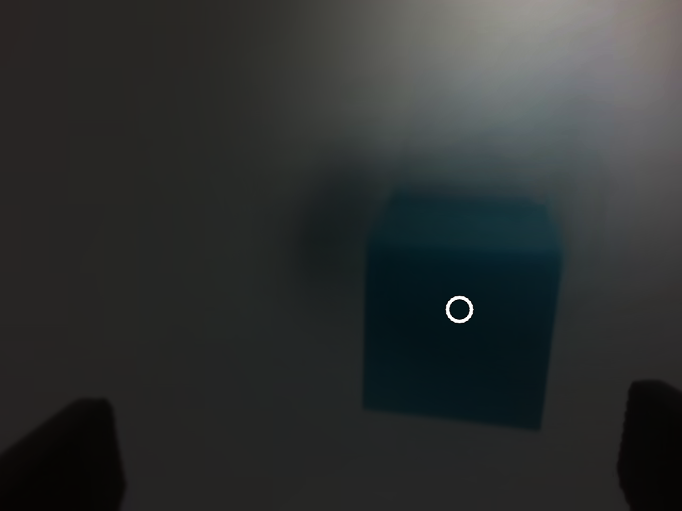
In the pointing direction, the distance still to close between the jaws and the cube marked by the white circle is 0.021 metres.
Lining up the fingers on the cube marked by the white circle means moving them 0.021 metres right and 0.013 metres up.
